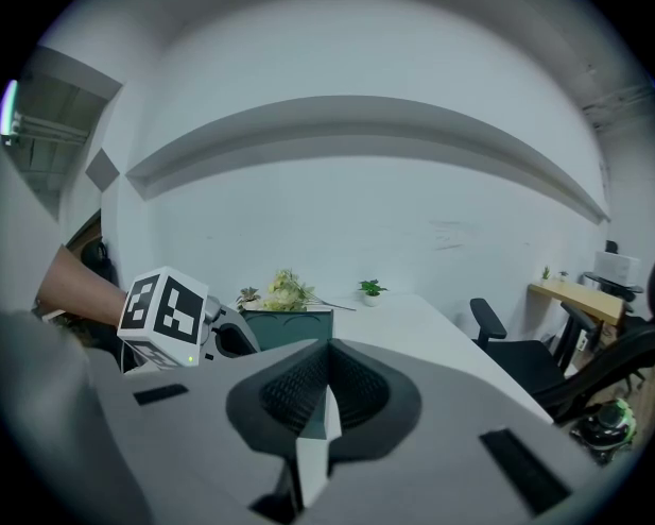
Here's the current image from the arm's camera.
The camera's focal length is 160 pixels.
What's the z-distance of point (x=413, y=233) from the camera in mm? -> About 586 millimetres from the camera.
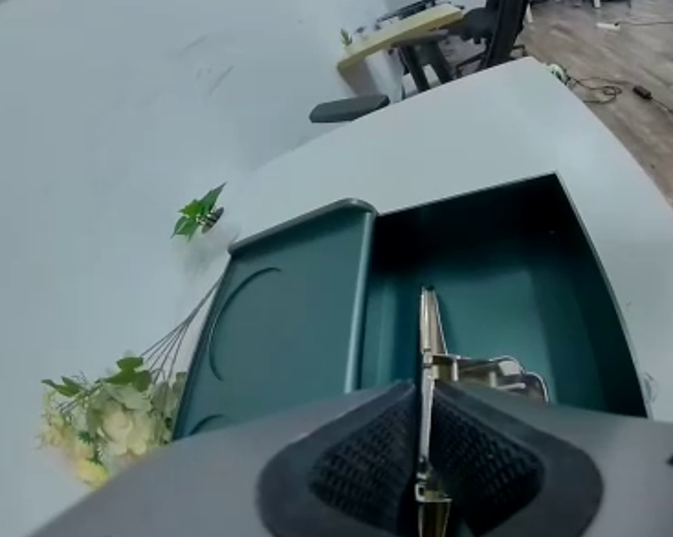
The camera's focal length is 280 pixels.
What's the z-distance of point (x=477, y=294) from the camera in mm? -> About 170 millimetres from the camera.
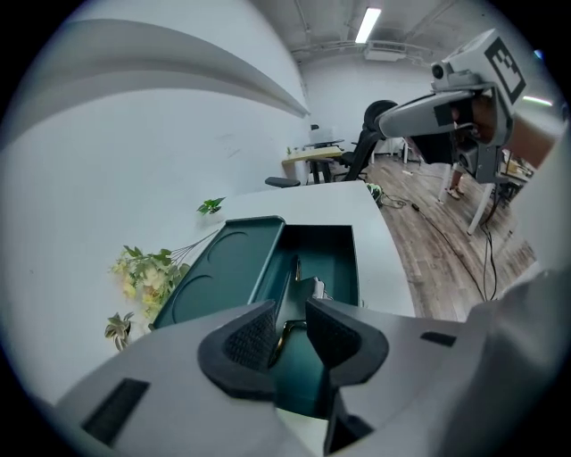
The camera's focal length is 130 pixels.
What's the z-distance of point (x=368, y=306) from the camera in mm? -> About 157 millimetres from the camera.
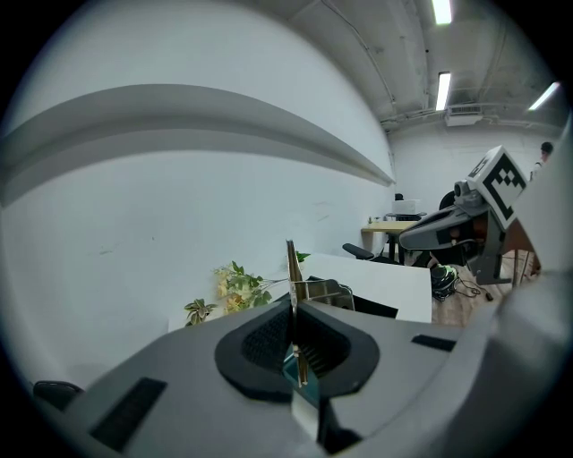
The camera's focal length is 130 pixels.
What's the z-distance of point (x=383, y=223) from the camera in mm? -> About 1469 millimetres from the camera.
